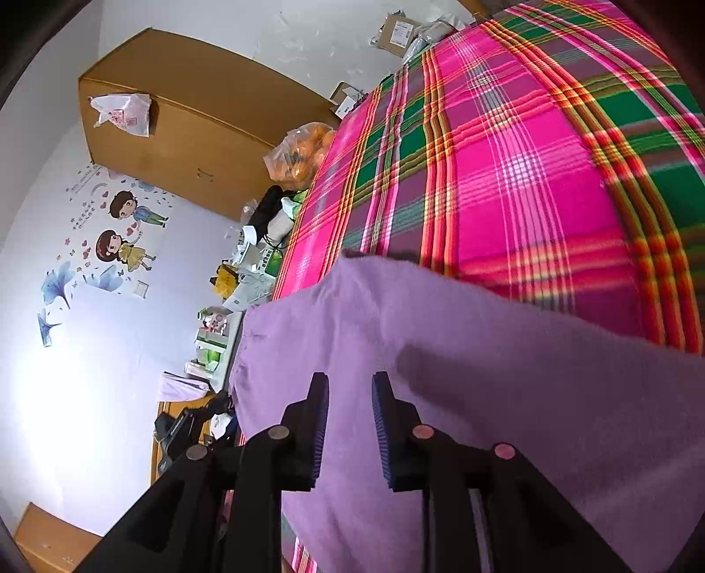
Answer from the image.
The camera sees the surface at (232, 358) at a depth of 1159 millimetres.
The surface at (549, 239) lies at roughly 100 millimetres from the camera.
The estimated depth of the surface at (286, 269) from the camera is 399 millimetres.
Between the surface at (483, 398) and the surface at (341, 513), the distance is 119 millimetres.
The camera depth at the surface at (567, 436) is 68 millimetres.
